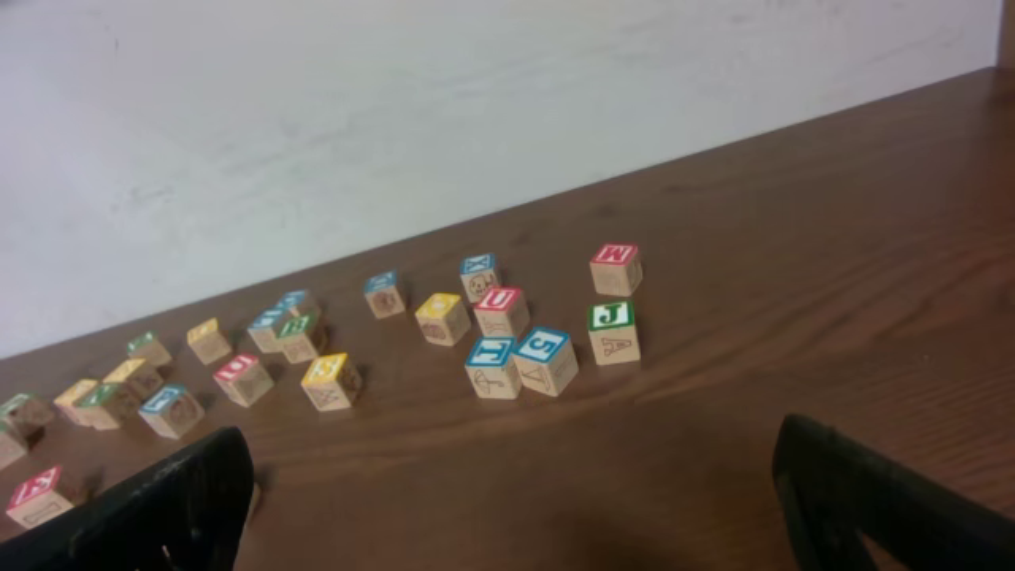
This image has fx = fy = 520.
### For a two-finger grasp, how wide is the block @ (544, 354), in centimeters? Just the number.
3.7

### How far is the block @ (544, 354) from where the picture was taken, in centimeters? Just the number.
33.0

